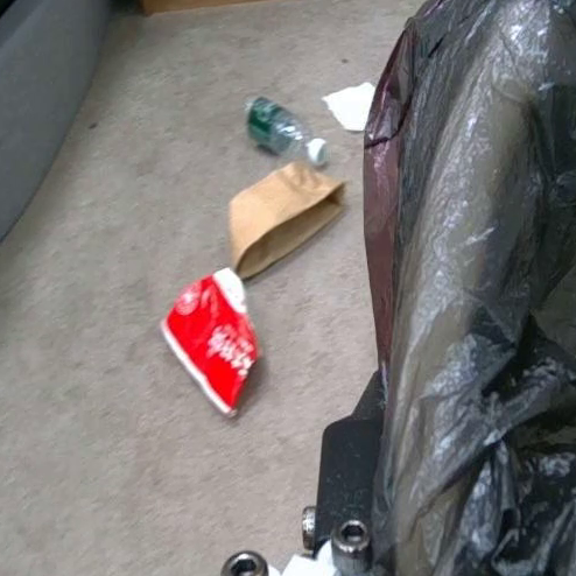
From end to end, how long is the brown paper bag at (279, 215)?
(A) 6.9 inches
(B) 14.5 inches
(A)
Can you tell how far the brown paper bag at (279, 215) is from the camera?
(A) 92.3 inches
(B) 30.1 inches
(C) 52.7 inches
(B)
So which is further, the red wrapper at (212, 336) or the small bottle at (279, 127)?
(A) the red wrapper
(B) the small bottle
(B)
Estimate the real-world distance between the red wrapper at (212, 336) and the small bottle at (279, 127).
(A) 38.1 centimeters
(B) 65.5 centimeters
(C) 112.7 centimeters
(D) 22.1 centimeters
(A)
